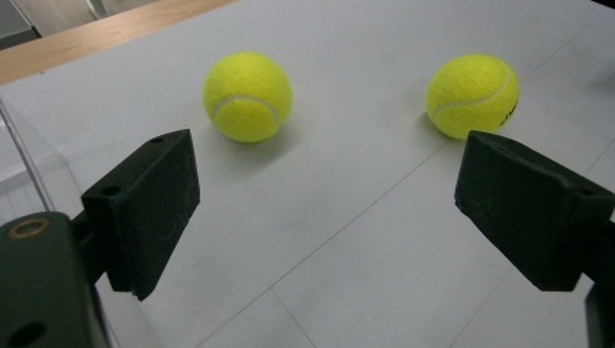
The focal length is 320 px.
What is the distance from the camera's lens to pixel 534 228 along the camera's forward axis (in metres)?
0.07

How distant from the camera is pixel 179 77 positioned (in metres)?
0.30

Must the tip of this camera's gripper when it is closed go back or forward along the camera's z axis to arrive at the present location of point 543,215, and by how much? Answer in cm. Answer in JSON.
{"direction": "back", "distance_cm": 3.6}

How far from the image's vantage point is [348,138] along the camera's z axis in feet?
0.87

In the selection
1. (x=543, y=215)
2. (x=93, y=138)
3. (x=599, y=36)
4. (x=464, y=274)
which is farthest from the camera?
(x=599, y=36)

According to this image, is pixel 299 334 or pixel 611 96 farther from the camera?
pixel 611 96

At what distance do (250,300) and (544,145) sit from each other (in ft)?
0.90

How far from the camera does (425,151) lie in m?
0.26

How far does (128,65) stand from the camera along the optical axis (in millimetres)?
309

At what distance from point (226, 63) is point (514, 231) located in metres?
0.20

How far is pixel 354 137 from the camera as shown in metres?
0.27

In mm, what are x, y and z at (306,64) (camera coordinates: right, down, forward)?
(-1, -111, 319)

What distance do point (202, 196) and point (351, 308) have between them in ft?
0.41

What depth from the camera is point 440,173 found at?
9.79 inches

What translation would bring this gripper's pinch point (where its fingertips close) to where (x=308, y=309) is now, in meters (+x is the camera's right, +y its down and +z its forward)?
(-0.004, 0.085, 0.078)

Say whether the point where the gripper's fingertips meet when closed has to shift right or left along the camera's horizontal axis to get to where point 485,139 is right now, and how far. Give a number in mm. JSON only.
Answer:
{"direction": "right", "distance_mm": 46}

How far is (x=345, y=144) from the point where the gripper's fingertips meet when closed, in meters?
0.16

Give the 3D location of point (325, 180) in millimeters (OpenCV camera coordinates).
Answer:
(14, 5, 239)

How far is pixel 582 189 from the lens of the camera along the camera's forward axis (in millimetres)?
65

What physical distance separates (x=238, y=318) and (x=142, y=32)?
362mm

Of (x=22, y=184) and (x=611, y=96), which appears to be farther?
(x=611, y=96)

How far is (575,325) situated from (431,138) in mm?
156

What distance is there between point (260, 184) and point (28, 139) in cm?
19.3

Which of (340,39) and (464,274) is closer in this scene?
(464,274)

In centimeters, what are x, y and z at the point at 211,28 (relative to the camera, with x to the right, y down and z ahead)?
(-10.9, -16.4, 35.3)

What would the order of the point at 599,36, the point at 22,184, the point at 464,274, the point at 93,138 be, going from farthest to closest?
the point at 599,36, the point at 93,138, the point at 22,184, the point at 464,274

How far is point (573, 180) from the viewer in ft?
0.22
